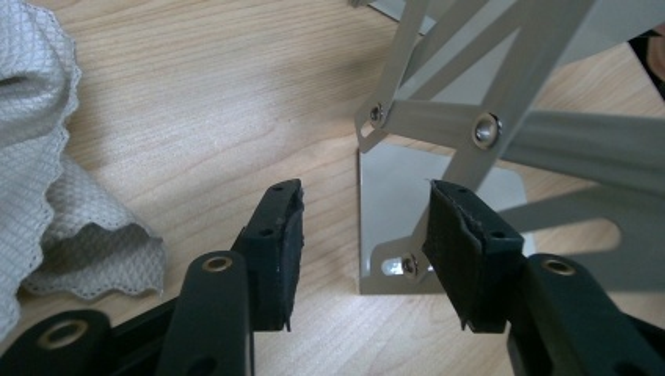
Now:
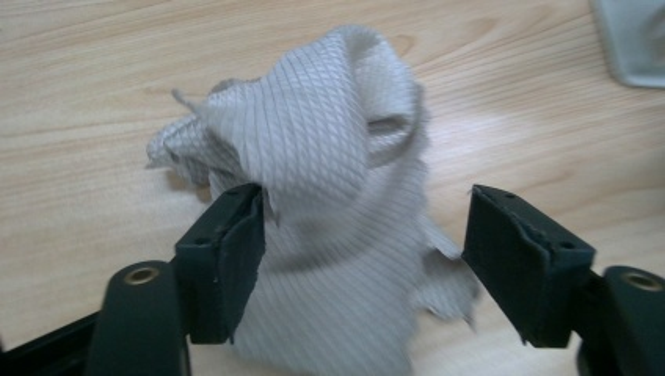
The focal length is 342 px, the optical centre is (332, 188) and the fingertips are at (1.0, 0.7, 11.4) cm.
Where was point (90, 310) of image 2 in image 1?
out of view
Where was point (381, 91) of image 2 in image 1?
[3, 42]
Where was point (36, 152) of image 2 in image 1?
out of view
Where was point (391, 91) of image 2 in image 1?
[15, 43]
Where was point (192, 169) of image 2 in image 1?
out of view
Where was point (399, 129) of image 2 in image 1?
[42, 90]
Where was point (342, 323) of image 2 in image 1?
out of view
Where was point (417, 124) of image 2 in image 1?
[69, 84]
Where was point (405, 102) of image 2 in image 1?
[40, 57]
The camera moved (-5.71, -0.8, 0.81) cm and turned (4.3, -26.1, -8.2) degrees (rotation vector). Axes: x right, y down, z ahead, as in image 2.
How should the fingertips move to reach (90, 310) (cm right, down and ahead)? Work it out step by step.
Same point in image 1: out of view, so can't triangulate
Depth ≈ 13.6 cm
Right of the camera ≈ -9.8 cm
Down from the camera ≈ 4.9 cm
From the fingertips = (right, down, depth) − fingertips = (-9.8, 4.9, 13.6) − (1.0, 0.7, 11.4) = (-10.8, 4.2, 2.2) cm
Between the fingers? no
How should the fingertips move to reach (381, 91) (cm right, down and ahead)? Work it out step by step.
Same point in image 1: (3, 42)
Lens distortion: small
Corrected for the turn = (3, 42) rotated by (-4.3, 26.1, 8.2) degrees = (241, 77)
Shift in x = 241 − 381 = -140 px
Pixels from centre = 241 − 332 = -91 px
Depth = (focal length × move right − pixels from centre × move ahead) / shift = (342 × (-5.71) − (-91) × 0.81) / (-140) = (-1952.82 − (-73.71)) / (-140) = -1879.11 / (-140) = 13.4 cm
Right of the camera = (x − centre x) × depth / focal length = (381 − 332) × 13.4 / 342 = 1.9 cm
Down from the camera = (y − centre y) × depth / focal length = (91 − 188) × 13.4 / 342 = -3.8 cm
From the fingertips = (right, down, depth) − fingertips = (1.9, -3.8, 13.4) − (1.0, 0.7, 11.4) = (0.9, -4.5, 2.0) cm
Between the fingers? no
